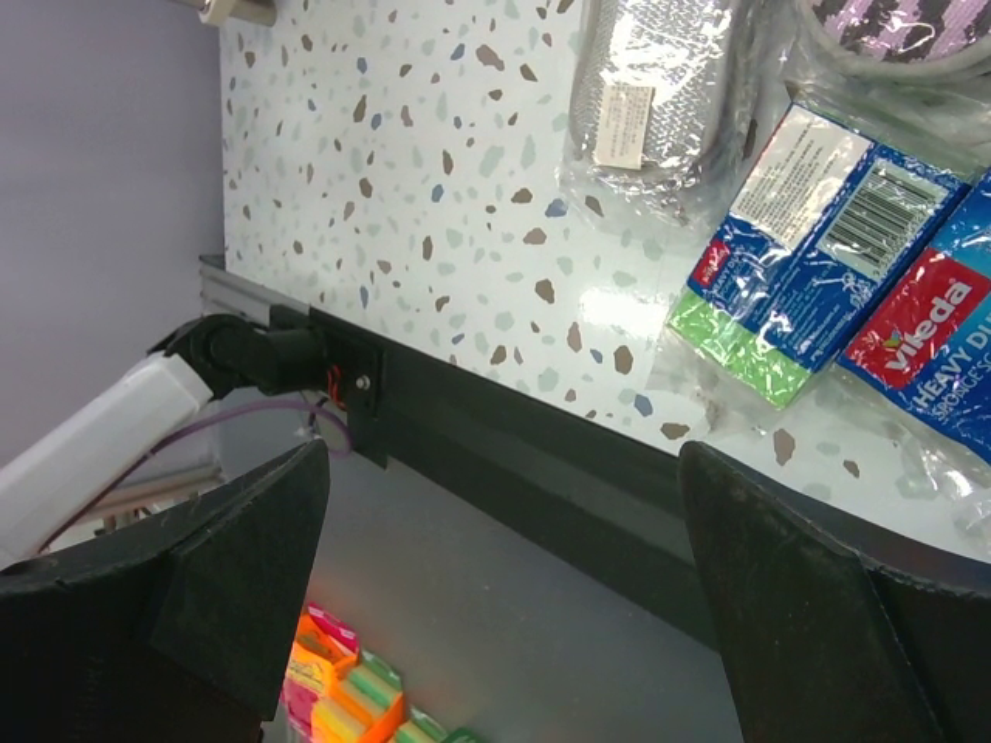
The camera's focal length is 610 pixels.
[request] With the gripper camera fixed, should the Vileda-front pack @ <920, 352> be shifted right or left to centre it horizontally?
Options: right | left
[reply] left
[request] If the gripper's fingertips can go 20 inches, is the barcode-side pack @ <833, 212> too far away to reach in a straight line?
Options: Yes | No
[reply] No
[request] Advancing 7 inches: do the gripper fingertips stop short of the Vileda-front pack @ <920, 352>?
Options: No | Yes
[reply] No
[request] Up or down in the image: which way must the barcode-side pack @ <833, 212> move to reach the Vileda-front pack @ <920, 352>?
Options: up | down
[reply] down
